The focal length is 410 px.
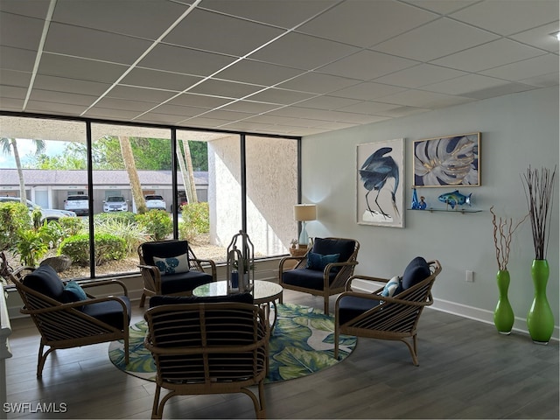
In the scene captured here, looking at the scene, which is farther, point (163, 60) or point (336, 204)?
point (336, 204)

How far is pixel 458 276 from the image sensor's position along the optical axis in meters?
4.95

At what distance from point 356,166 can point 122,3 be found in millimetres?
4627

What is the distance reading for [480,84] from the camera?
12.9ft

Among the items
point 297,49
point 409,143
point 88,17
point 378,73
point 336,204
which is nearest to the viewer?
point 88,17

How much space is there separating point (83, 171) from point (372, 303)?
4.32m

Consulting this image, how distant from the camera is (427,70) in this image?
344cm

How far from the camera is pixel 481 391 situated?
3041mm

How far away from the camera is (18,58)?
9.91ft

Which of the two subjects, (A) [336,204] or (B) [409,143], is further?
(A) [336,204]

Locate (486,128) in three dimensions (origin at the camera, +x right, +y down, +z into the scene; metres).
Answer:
(2.33, -0.92, 4.59)

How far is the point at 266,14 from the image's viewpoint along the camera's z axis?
2.32 m

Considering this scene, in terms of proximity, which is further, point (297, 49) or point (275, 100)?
point (275, 100)

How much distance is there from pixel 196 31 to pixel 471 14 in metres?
1.65

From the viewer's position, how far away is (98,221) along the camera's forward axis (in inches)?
230

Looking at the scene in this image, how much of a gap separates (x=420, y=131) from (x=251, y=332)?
3.89 m

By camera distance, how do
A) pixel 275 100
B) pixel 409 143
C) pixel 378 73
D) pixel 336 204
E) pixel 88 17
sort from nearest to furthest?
pixel 88 17 < pixel 378 73 < pixel 275 100 < pixel 409 143 < pixel 336 204

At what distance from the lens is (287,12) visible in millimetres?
2305

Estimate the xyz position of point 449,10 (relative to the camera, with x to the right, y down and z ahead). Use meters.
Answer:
(0.97, -1.13, 2.32)

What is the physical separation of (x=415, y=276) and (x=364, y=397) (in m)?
1.12

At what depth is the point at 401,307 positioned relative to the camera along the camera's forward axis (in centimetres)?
351

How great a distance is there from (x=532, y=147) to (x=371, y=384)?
2945 millimetres

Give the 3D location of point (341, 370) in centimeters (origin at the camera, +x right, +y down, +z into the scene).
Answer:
(52, 135, 343)
